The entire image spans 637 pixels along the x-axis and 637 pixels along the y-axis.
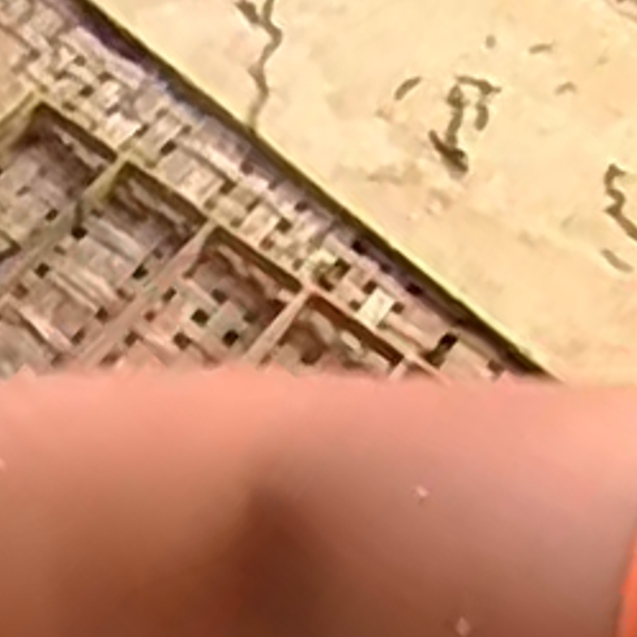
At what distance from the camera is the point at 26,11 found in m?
0.810

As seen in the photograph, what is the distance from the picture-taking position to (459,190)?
2.599 feet

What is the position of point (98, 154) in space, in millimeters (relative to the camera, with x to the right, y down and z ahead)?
(-115, -85, 761)

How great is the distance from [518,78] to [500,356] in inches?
7.15

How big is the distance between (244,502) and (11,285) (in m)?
0.478

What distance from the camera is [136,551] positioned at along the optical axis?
0.278m

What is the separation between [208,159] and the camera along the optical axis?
0.784 metres

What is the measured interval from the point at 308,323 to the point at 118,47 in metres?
0.201

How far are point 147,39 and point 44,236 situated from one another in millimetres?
139

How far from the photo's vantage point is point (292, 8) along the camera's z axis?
82.9 cm

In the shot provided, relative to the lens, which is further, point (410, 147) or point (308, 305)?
point (410, 147)

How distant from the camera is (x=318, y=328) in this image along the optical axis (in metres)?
0.732

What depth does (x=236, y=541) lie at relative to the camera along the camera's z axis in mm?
275

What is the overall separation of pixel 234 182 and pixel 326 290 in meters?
0.078

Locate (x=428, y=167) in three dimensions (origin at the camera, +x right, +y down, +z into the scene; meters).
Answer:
(0.059, -0.082, 0.796)

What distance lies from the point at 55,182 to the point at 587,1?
345 mm

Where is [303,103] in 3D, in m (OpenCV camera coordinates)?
(-0.008, -0.117, 0.795)

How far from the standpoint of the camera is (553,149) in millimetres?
825

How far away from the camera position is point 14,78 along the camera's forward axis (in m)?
0.763
